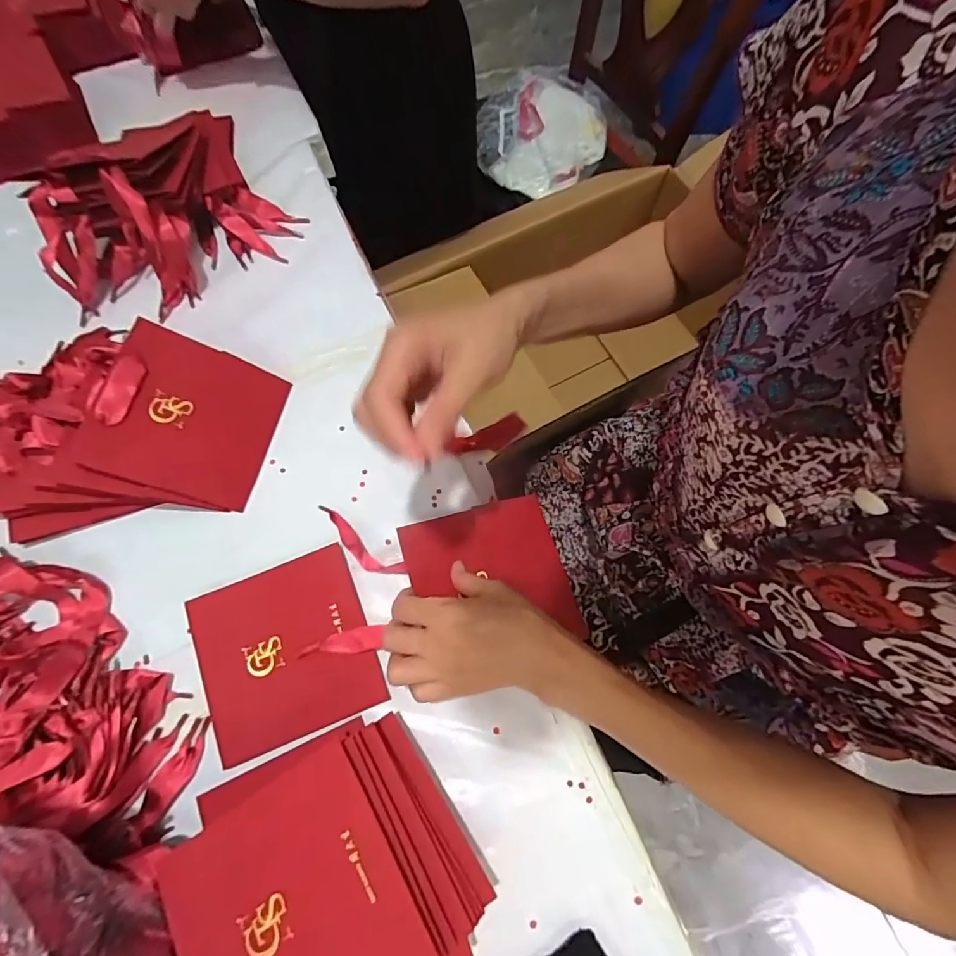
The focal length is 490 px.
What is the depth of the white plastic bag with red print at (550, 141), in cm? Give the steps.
Edges: (538, 67), (538, 199)
Real span: about 28.6 cm
Span in the image = 199 - 67 = 132 px
Distance from the camera = focal length * real span / span in the image = 490 * 28.6 / 132 = 106.2 cm
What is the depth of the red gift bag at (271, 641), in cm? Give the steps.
Edges: (203, 686), (366, 621)
Real span: about 15.0 cm
Span in the image = sqrt((366 - 203)^2 + (686 - 621)^2) = 175 px
Distance from the camera = focal length * real span / span in the image = 490 * 15.0 / 175 = 42.0 cm
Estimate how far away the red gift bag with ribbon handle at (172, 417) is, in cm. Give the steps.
Edges: (76, 430), (247, 503)
Real span: about 17.3 cm
Span in the image = sqrt((247 - 76)^2 + (503 - 430)^2) = 186 px
Distance from the camera = focal length * real span / span in the image = 490 * 17.3 / 186 = 45.6 cm
